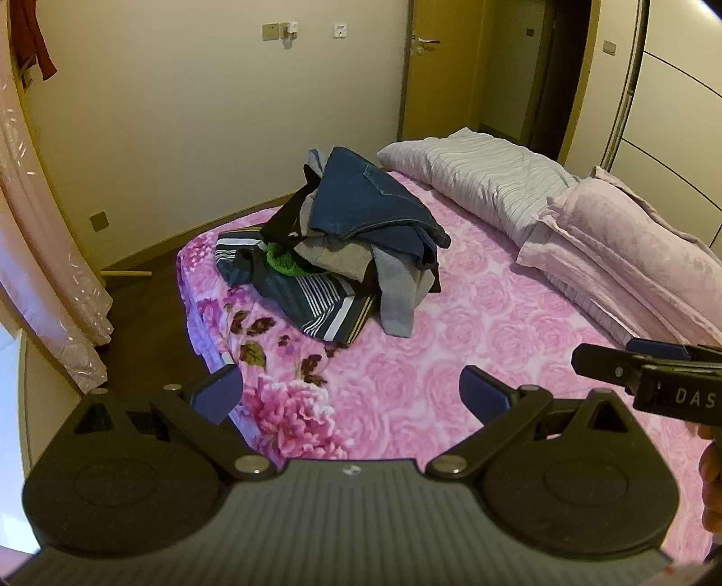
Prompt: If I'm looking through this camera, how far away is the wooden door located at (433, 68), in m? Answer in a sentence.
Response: The wooden door located at (433, 68) appears at a camera distance of 1.443 metres.

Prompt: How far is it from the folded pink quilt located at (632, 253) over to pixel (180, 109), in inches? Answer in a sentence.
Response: The distance separating the folded pink quilt located at (632, 253) and pixel (180, 109) is roughly 63.6 inches.

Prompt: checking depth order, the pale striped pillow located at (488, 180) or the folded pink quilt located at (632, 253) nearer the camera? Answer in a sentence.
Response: Between the pale striped pillow located at (488, 180) and the folded pink quilt located at (632, 253), the one more in the foreground is the folded pink quilt.

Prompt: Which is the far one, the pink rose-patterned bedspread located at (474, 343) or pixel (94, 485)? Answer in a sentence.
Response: Between the pink rose-patterned bedspread located at (474, 343) and pixel (94, 485), the one lying at greater depth is the pink rose-patterned bedspread located at (474, 343).

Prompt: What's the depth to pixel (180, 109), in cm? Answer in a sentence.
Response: In camera coordinates, pixel (180, 109) has a depth of 112.9 centimetres.

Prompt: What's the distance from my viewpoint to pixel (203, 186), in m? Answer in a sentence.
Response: Pixel (203, 186) appears at a camera distance of 1.484 metres.

